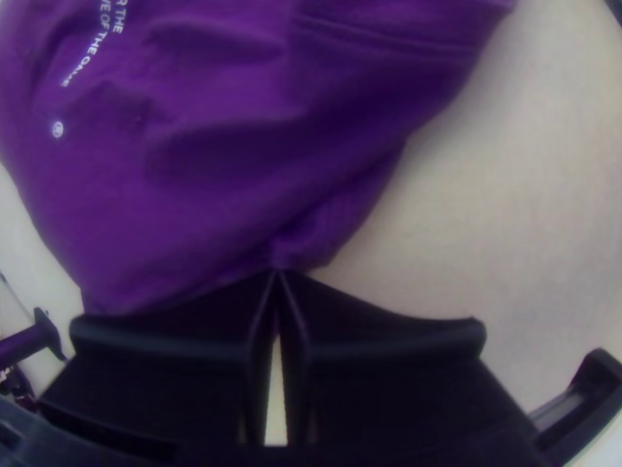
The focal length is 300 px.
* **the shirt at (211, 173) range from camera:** 108 mm
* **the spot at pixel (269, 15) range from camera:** 97 mm
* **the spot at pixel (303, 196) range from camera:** 104 mm
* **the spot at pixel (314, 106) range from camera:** 88 mm
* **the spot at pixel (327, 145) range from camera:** 96 mm
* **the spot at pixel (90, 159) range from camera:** 118 mm
